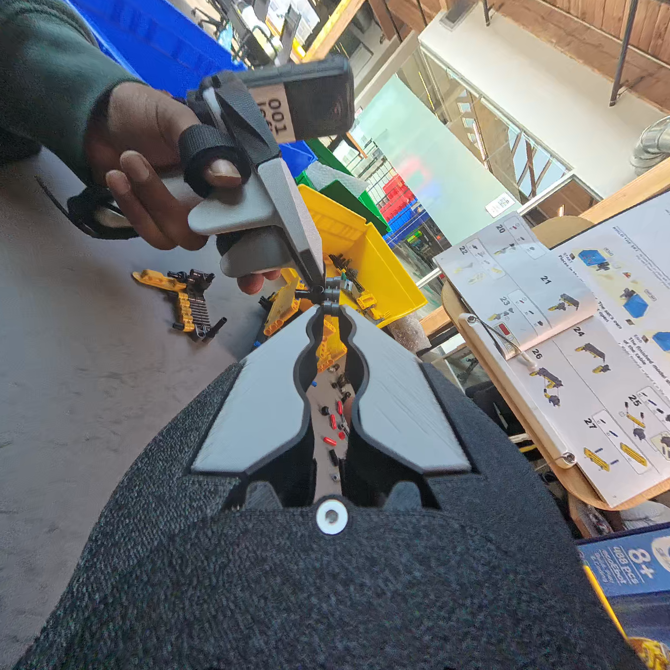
Which has the larger depth value, the spot at pixel [572, 489] or the spot at pixel [570, 212]?

The spot at pixel [570, 212]

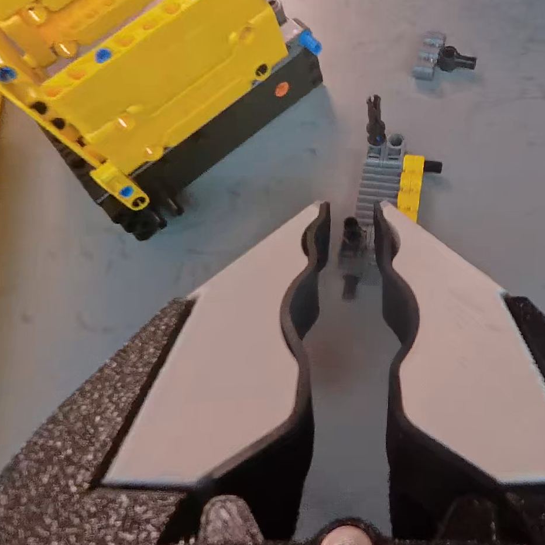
Which has the larger depth value, the spot at pixel [281, 319] or the spot at pixel [486, 25]?

The spot at pixel [486, 25]

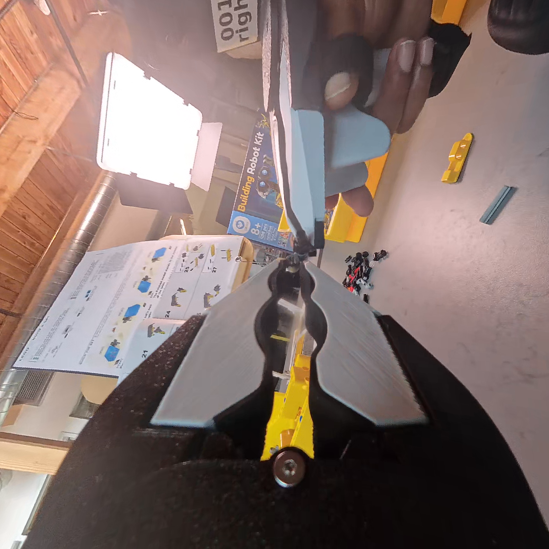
Which has the larger depth value, the spot at pixel [176, 106] or the spot at pixel [77, 27]?

The spot at pixel [77, 27]

